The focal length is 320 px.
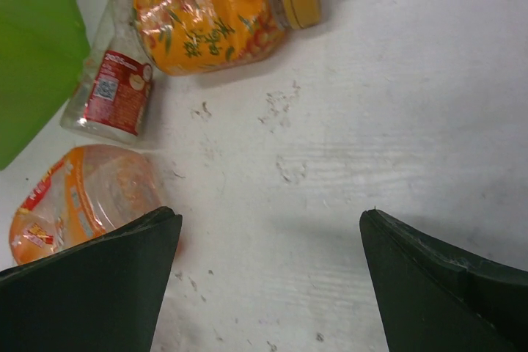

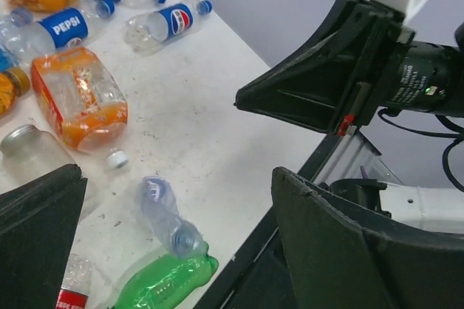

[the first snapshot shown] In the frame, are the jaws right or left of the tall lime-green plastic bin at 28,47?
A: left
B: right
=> B: right
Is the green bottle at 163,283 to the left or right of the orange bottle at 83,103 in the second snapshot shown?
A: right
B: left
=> A: right
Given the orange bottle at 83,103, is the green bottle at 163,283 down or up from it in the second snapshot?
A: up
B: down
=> B: down
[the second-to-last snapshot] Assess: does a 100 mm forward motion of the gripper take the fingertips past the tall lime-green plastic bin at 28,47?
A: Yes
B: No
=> B: No
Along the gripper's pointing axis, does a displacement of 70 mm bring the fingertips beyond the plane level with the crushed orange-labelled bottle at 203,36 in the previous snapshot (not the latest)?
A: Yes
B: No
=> B: No
